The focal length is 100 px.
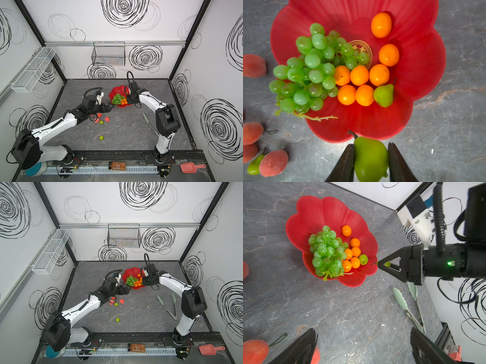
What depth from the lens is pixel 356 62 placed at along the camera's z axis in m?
0.169

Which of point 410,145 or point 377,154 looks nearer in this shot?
point 377,154

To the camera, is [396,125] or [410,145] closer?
[396,125]

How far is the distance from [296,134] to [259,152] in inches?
4.44

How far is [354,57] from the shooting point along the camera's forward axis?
0.552 ft

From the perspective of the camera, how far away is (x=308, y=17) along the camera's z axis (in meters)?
0.180

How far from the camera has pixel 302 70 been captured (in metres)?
0.154

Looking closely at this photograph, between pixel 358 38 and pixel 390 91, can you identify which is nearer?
pixel 390 91

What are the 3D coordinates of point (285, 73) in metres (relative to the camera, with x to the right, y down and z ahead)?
(-0.102, -0.022, 0.140)

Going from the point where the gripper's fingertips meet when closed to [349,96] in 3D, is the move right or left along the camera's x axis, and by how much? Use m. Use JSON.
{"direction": "left", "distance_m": 0.028}

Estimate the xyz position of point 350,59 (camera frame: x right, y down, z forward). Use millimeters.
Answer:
(-22, -47, 166)

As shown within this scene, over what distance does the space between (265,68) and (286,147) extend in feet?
0.547

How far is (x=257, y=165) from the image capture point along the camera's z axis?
0.227 meters

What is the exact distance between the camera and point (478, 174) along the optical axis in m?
0.153

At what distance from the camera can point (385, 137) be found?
13.3 cm

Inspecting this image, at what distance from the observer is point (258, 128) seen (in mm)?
230

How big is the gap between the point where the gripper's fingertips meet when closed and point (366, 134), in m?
0.047

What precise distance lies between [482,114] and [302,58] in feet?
0.960

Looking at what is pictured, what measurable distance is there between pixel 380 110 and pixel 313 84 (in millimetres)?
105

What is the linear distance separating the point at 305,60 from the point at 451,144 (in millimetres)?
250

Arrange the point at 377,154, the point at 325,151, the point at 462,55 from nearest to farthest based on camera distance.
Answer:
1. the point at 377,154
2. the point at 462,55
3. the point at 325,151

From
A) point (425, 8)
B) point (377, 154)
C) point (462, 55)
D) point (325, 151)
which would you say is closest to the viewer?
point (377, 154)

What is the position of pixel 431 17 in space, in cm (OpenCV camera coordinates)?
(8.2, -8.4, 11.9)

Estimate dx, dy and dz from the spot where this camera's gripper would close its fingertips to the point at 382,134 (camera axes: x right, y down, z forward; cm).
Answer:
(1.9, 0.5, 4.0)

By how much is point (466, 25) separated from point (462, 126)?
0.151 m

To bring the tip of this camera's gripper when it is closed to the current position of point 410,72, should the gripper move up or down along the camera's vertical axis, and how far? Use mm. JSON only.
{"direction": "up", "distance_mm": 75}

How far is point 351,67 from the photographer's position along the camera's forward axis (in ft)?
0.546
